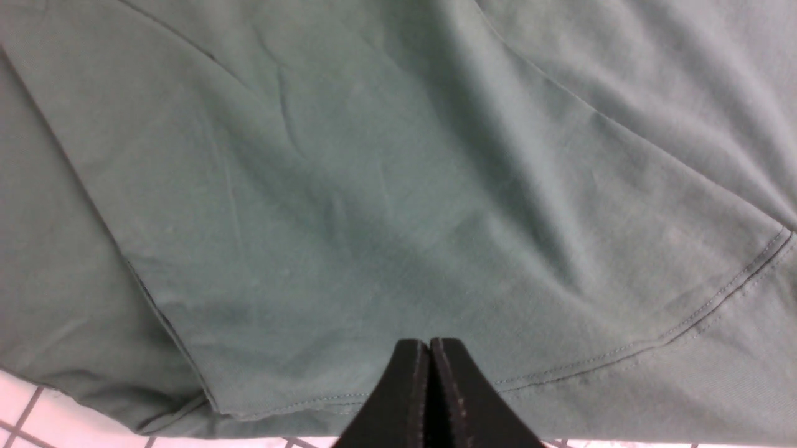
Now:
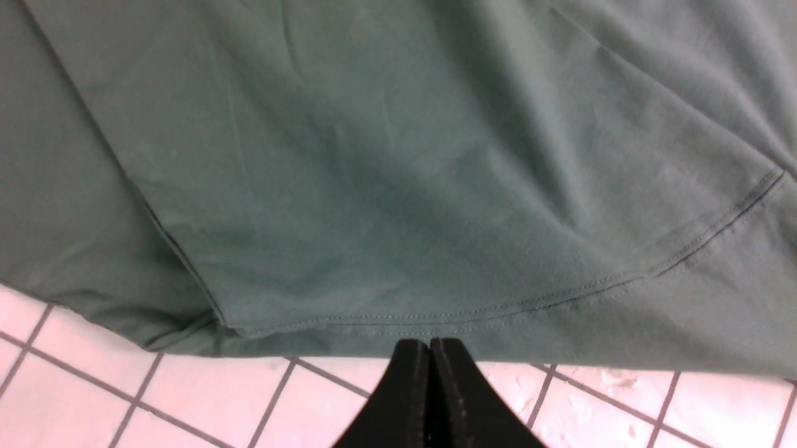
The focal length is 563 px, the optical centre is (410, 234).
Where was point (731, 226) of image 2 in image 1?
[741, 289]
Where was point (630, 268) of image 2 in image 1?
[639, 336]
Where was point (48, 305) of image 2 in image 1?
[38, 387]
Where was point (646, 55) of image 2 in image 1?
[643, 119]
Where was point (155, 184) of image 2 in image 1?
[150, 260]
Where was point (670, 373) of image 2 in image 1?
[687, 444]
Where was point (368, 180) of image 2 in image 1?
[366, 250]
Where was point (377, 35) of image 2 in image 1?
[373, 107]
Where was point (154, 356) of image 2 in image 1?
[146, 439]
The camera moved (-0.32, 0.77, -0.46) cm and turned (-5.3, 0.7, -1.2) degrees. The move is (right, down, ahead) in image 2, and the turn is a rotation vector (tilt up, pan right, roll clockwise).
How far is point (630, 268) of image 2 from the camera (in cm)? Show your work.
In image 1: (639, 336)
Lens distortion: small
Without the rotation = (639, 336) rotated by (5.3, -0.7, 1.2) degrees = (627, 287)
Shift in y = 287 - 268 = 19 px
Pixels from centre = 287 - 234 = 53 px
Depth = (focal length * move down - pixels from centre * move ahead) / shift = (563 * 0.77 - 53 * (-0.46)) / 19 = (433.51 - (-24.38)) / 19 = 457.89 / 19 = 24.1 cm
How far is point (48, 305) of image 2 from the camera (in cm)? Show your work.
In image 1: (38, 387)
Lens distortion: small
Without the rotation = (38, 387) rotated by (5.3, -0.7, 1.2) degrees = (33, 326)
Shift in y = 326 - 305 = 21 px
Pixels from centre = 326 - 234 = 92 px
Depth = (focal length * move down - pixels from centre * move ahead) / shift = (563 * 0.77 - 92 * (-0.46)) / 21 = (433.51 - (-42.32)) / 21 = 475.83 / 21 = 22.7 cm
